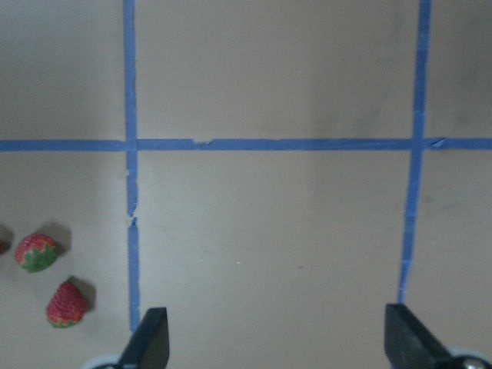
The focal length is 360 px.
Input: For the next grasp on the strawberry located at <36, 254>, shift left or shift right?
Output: Left.
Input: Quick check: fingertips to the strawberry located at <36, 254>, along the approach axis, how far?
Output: 134 millimetres.
